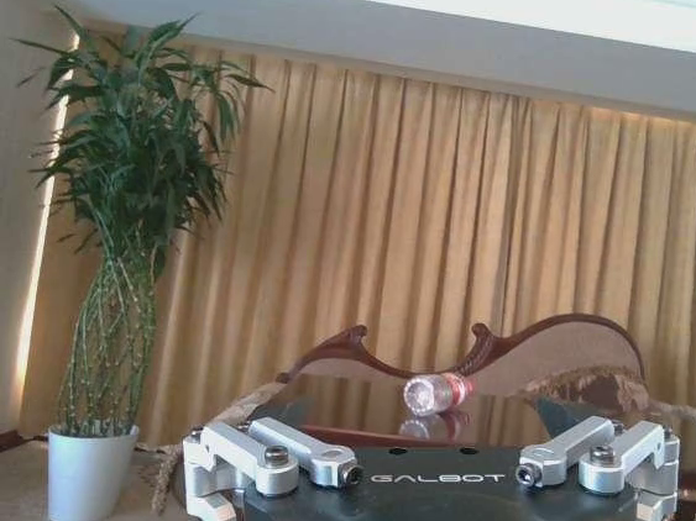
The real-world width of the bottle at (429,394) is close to 0.06m.
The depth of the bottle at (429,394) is 0.75m.
